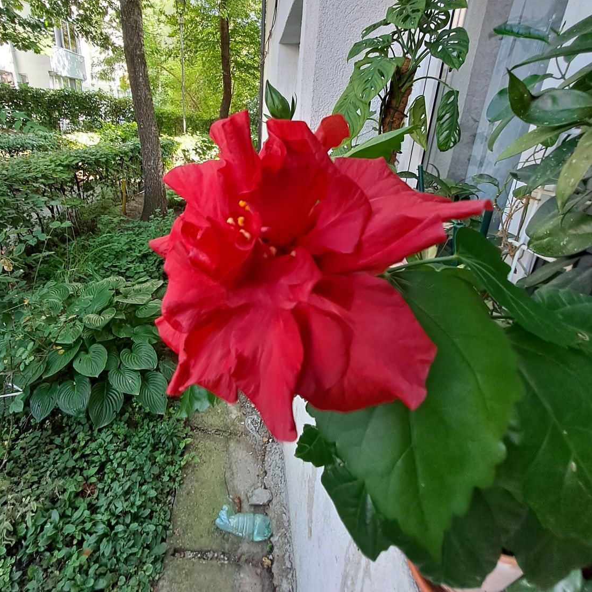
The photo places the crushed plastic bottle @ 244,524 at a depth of 5.1 feet.
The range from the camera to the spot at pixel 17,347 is 5.8 feet.
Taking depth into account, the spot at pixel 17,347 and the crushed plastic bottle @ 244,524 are 3.7 feet apart.
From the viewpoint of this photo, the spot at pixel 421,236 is 1.5 feet away.
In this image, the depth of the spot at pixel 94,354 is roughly 6.3 feet.
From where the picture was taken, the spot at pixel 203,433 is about 6.3 feet away.
